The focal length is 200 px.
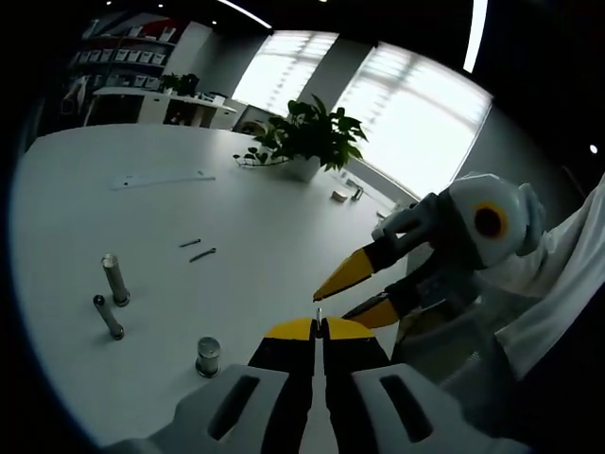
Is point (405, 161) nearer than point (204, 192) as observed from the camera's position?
No

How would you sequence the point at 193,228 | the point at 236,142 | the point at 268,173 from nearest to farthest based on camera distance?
the point at 193,228 < the point at 268,173 < the point at 236,142

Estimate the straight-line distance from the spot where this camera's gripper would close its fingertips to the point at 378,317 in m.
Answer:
0.043

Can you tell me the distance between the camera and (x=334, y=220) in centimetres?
64.8

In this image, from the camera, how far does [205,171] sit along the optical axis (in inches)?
19.30

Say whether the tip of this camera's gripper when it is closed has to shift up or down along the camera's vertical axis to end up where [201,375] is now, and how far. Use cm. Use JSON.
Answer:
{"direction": "down", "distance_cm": 8.8}

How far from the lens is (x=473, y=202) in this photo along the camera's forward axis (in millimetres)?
108

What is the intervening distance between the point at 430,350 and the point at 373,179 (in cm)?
230.5

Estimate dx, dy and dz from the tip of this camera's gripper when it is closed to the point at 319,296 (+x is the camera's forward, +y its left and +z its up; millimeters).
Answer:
(21, 1, 12)

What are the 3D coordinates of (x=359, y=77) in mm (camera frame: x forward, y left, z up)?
(2091, -595, 2097)

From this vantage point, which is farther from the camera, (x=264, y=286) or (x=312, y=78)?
(x=312, y=78)

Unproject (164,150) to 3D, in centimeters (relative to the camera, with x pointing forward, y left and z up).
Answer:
(46.3, 47.8, 25.4)

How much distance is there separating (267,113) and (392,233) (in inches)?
86.98

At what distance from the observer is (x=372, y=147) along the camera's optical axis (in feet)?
7.439

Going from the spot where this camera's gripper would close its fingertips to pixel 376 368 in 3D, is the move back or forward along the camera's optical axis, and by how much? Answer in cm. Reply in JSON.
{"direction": "back", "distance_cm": 5.6}

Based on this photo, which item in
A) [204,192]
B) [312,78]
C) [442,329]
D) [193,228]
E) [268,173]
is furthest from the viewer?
[312,78]

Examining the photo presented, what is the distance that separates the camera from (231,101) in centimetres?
323.3

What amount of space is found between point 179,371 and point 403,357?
1.075 feet

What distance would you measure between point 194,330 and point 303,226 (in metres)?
0.373

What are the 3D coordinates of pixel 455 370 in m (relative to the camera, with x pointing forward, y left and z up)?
(0.181, -0.199, -0.199)

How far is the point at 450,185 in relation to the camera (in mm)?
129

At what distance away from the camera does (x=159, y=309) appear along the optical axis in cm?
16.6

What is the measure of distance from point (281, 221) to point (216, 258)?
218mm

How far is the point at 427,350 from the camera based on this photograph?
0.245 meters

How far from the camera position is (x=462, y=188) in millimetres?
115

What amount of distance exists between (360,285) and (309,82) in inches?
120.64

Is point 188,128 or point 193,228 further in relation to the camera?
point 188,128
